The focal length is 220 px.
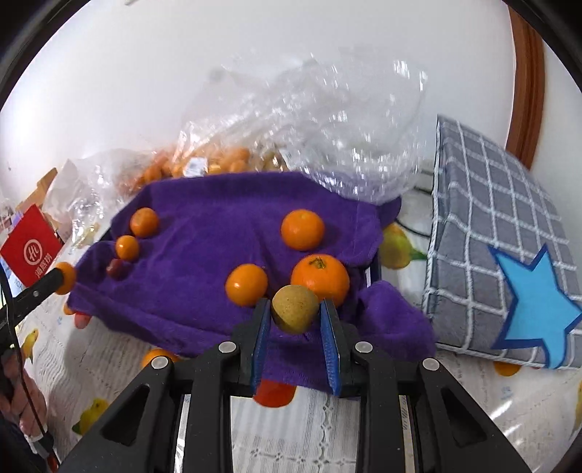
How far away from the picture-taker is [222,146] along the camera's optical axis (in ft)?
1.130

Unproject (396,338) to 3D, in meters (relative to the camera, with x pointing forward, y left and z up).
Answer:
(0.109, -0.056, -0.050)

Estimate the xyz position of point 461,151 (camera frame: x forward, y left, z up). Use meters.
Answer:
(0.211, -0.215, 0.126)

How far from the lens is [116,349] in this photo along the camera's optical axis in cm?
14.9

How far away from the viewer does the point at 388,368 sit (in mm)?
63

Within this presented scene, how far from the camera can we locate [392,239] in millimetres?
220

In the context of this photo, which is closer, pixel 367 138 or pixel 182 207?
pixel 367 138

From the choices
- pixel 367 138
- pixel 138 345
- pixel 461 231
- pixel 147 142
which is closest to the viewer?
pixel 138 345

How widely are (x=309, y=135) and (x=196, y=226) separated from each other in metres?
0.184

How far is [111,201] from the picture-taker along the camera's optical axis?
31.0 centimetres

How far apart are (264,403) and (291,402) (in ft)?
0.060

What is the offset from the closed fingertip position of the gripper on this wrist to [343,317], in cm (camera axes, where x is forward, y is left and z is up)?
(2.5, -3.3, -1.4)

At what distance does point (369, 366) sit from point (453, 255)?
0.535 feet

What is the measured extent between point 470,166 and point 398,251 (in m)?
0.155

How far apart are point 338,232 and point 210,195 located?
0.592 feet

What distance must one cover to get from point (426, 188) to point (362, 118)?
0.131 meters

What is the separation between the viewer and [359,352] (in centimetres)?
7.3

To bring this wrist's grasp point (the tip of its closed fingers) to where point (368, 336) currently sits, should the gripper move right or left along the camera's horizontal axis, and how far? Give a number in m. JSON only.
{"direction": "right", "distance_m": 0.040}

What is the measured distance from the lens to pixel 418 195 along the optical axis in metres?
0.262

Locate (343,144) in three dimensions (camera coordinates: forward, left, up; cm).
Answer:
(25.5, -6.1, 12.9)

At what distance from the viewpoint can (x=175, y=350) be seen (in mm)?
137

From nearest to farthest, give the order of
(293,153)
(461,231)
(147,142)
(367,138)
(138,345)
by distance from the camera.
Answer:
(138,345) < (461,231) < (367,138) < (293,153) < (147,142)

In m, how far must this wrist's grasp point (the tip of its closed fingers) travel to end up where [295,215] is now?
0.099

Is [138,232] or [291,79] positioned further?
[291,79]

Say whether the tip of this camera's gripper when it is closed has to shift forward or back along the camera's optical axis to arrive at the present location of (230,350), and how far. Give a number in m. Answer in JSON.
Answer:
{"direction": "back", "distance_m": 0.057}

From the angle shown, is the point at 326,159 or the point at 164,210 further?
the point at 164,210

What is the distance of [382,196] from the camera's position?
0.660 ft
